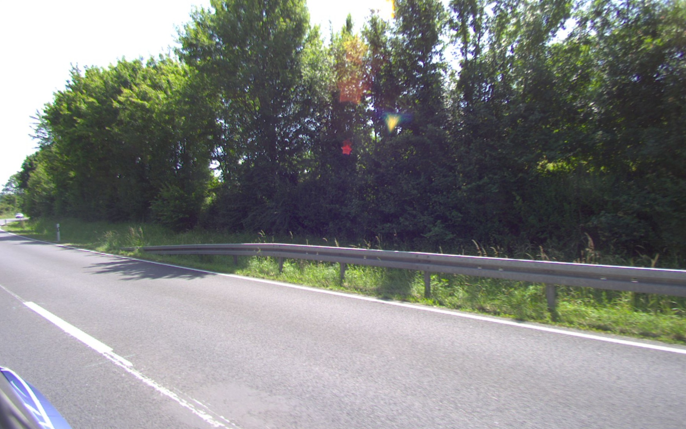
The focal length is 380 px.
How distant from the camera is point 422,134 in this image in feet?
36.4

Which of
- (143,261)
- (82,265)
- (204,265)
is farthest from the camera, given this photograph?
(143,261)

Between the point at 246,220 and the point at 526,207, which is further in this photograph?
the point at 246,220

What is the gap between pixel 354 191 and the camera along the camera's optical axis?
518 inches

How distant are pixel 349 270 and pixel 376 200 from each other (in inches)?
98.9

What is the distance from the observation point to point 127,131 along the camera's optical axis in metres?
23.3

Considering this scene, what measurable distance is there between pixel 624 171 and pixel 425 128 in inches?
187

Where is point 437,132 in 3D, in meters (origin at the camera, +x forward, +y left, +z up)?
(10.00, -2.48, 2.10)

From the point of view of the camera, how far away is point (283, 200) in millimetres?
15355

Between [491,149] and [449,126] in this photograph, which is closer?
[491,149]

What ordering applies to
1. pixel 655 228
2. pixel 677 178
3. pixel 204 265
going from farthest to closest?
pixel 204 265 → pixel 655 228 → pixel 677 178

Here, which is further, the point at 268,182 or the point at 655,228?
the point at 268,182

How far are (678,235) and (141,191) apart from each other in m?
27.6

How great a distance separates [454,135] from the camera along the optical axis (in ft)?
33.2

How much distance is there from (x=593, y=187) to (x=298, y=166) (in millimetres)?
12202

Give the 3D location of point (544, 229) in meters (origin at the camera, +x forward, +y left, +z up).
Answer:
(9.51, -4.99, -0.36)

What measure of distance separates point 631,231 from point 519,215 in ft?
8.00

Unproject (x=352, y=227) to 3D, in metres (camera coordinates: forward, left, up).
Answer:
(13.15, -0.32, -0.42)

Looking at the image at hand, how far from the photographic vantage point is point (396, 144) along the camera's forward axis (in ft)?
37.9

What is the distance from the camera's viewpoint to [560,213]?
8.80m

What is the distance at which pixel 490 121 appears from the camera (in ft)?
32.1

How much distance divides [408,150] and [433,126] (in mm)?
1477

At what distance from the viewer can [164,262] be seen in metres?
12.7
